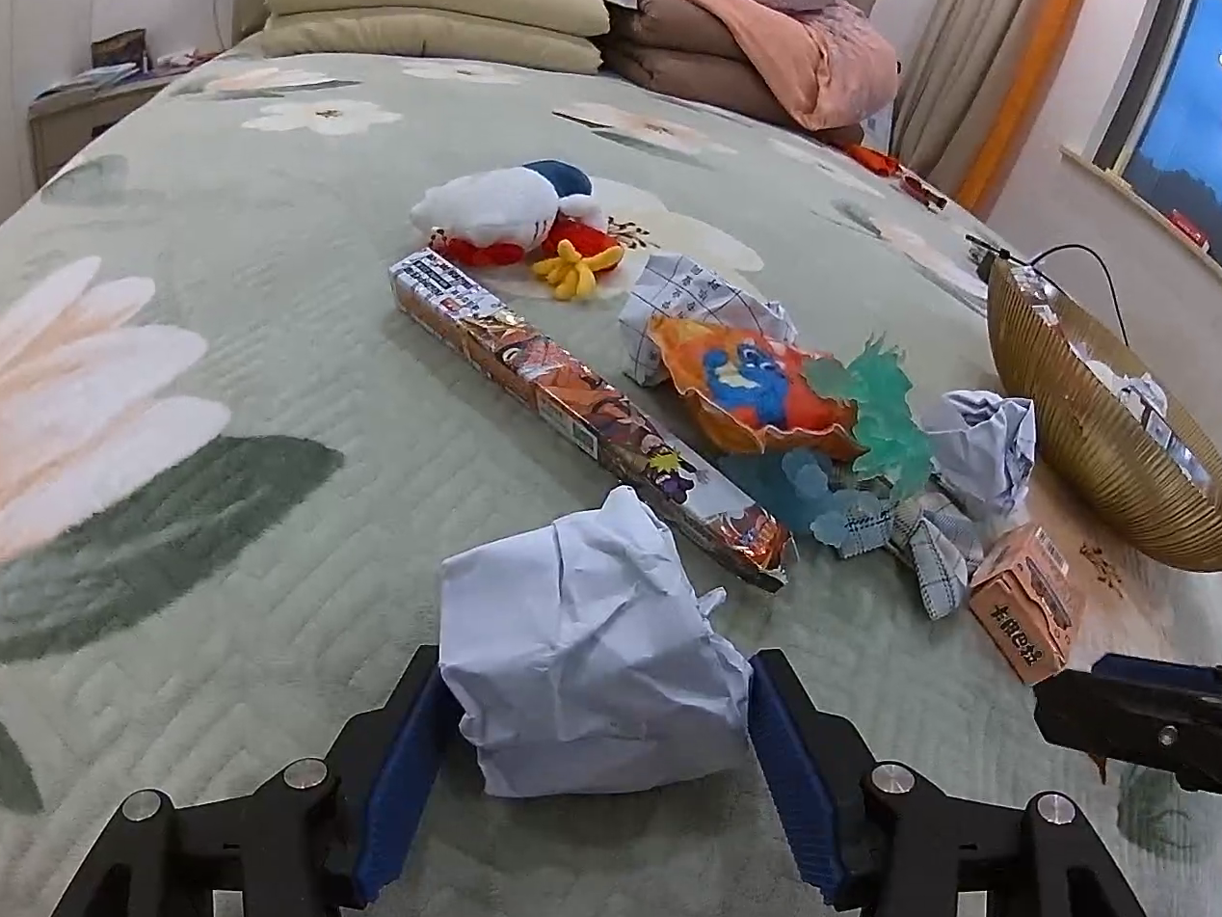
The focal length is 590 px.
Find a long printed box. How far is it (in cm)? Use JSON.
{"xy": [574, 395], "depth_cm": 16.4}
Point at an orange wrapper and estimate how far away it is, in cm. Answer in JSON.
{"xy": [757, 391], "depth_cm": 15.6}
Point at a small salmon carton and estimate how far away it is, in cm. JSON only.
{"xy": [1027, 603], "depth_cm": 15.4}
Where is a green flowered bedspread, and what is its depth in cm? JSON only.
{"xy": [150, 598], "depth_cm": 10.7}
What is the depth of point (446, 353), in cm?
18.8
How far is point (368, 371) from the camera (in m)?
0.173
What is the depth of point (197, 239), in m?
0.207
